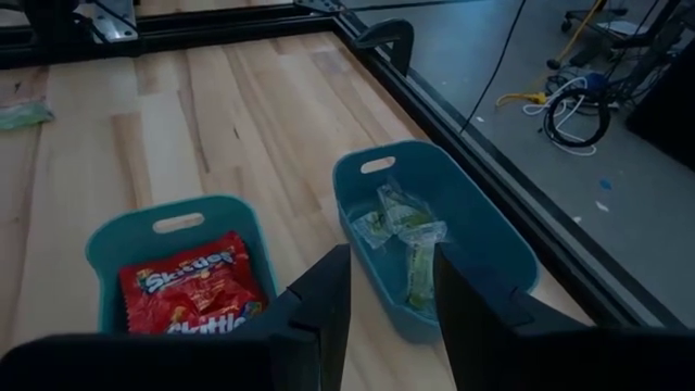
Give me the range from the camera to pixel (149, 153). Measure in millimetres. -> About 352 millimetres
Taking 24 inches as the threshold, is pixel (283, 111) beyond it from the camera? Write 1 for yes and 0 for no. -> 0
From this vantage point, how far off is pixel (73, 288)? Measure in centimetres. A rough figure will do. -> About 25 centimetres
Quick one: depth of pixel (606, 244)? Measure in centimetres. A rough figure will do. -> About 140 centimetres
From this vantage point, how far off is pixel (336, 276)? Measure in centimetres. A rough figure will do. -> About 8 centimetres
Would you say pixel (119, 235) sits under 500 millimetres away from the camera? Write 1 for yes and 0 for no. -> 1
